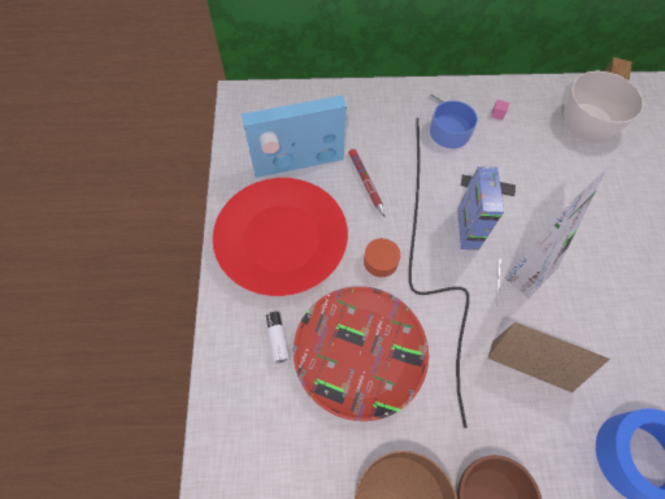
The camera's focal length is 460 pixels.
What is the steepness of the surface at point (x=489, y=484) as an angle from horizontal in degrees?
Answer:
0
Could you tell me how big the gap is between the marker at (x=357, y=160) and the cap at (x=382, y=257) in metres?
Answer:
0.048
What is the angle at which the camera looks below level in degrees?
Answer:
63
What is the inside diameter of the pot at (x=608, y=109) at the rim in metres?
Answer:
0.117
